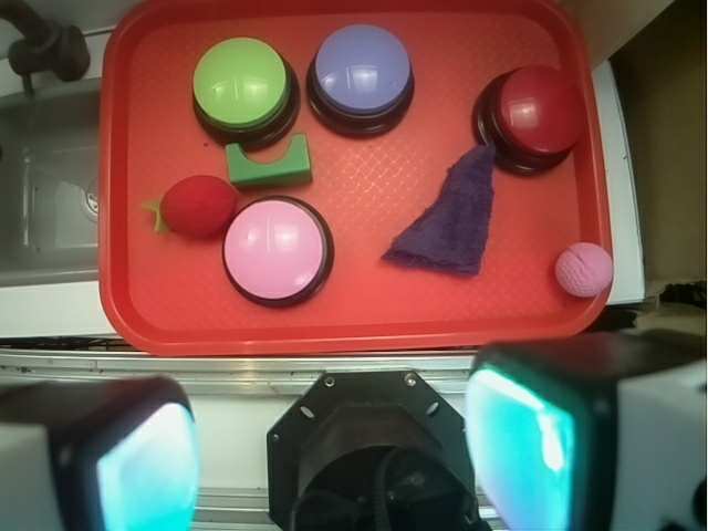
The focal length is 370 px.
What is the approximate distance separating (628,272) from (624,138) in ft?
0.392

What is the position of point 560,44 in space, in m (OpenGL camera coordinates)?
(0.196, 0.197, -0.297)

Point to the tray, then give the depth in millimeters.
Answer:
(354, 325), 293 millimeters

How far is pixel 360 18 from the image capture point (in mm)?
302

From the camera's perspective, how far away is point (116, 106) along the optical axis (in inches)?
11.39

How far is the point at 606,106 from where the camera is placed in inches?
11.95

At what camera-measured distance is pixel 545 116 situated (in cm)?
26.6

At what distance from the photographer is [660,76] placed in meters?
0.274

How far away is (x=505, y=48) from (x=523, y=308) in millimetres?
224

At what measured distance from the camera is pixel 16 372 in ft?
0.953

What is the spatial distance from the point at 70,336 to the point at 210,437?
0.146 metres

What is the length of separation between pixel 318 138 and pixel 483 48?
16.5cm

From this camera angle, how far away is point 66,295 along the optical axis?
291 mm

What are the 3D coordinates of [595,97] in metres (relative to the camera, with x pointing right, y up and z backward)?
(0.215, 0.144, -0.284)

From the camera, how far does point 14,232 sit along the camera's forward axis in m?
0.294

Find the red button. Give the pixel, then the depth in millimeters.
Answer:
[532,111], 266 millimeters
